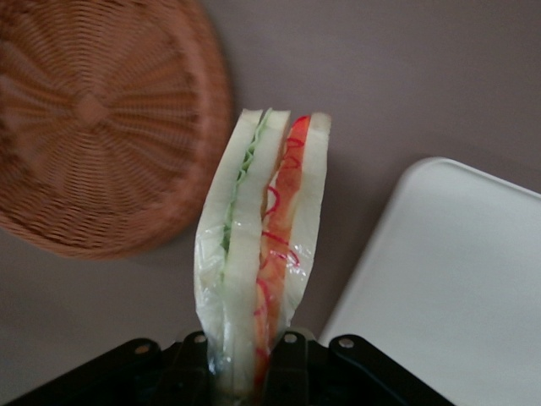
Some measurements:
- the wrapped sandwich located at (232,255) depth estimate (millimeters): 114
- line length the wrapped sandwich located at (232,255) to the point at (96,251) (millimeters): 269
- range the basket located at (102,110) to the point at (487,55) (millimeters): 365
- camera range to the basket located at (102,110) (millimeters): 334
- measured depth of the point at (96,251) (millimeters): 327
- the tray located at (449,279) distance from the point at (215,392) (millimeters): 306
